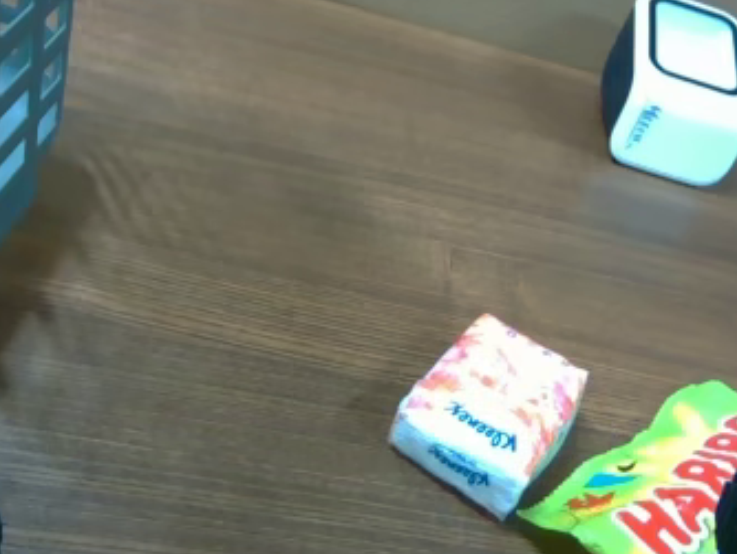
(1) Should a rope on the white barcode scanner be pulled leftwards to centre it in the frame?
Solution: Yes
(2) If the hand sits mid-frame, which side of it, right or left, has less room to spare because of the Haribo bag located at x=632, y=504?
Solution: Right
